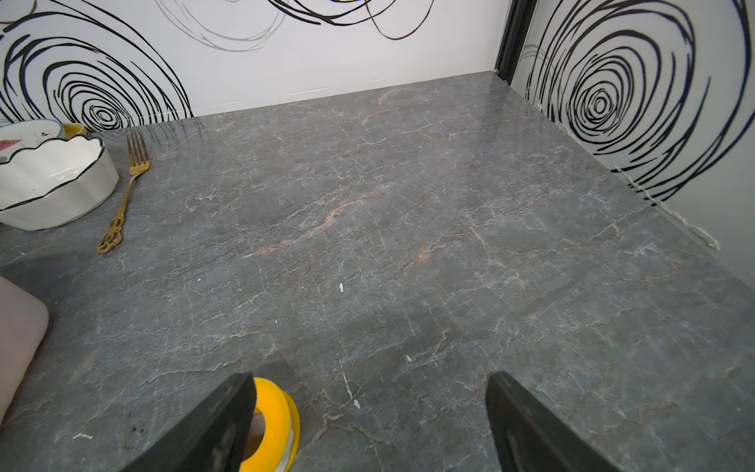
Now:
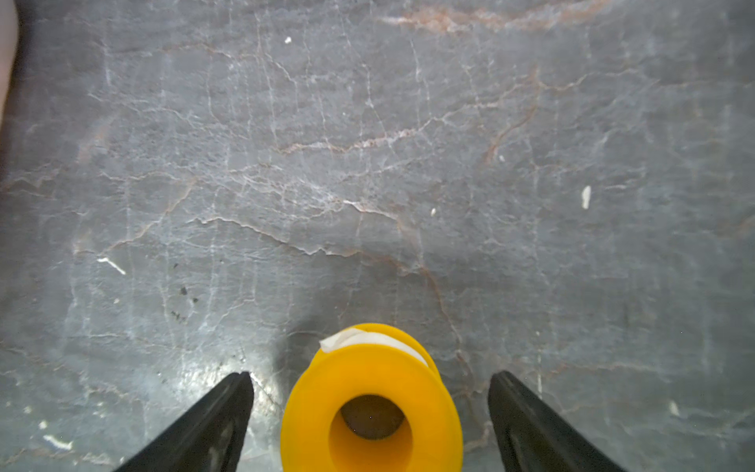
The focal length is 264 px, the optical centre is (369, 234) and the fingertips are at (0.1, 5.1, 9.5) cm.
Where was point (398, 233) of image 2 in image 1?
[260, 338]
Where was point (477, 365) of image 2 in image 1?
[311, 385]
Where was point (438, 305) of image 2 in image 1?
[286, 364]
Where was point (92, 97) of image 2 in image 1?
[86, 344]
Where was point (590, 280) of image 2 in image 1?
[353, 319]
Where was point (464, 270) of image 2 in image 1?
[295, 340]
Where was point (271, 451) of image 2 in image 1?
out of view
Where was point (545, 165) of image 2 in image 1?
[321, 282]
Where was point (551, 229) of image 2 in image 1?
[330, 305]
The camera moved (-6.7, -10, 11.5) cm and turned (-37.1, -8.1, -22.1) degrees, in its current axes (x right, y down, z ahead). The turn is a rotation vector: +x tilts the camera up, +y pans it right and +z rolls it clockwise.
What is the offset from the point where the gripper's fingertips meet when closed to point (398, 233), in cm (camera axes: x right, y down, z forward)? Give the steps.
Match in image 1: (260, 338)
Lens distortion: small, but non-square pixels can throw off triangulation
Estimated depth: about 11.2 cm
Right of the camera = (x - centre x) * depth / focal length = (398 - 369) * 11.2 / 264 = 1.2 cm
Down from the camera = (y - centre y) * depth / focal length = (233 - 234) * 11.2 / 264 = 0.0 cm
From the fingertips = (right, down, depth) - fingertips = (1.2, 0.0, 11.2) - (0.1, 5.1, 9.5) = (1.1, -5.1, 1.7) cm
Between the fingers? no
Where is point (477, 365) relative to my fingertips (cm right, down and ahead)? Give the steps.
Match in image 1: (311, 385)
Lens distortion: small
Corrected for the turn = (311, 385) rotated by (37.1, 8.1, 22.1) degrees = (339, 181)
Parallax in y = 181 - 365 = -184 px
Pixels from centre = 181 - 234 = -53 px
Depth = (focal length * move down - pixels from centre * move ahead) / parallax = (264 * (-10) - (-53) * 11.5) / (-184) = (-2640 - (-609.5)) / (-184) = -2030.5 / (-184) = 11.0 cm
Right of the camera: about 4.5 cm
Down from the camera: about 5.1 cm
From the fingertips = (right, down, depth) - fingertips = (4.5, 5.1, 11.0) - (0.1, 5.1, 9.5) = (4.4, 0.0, 1.5) cm
Between the fingers? maybe
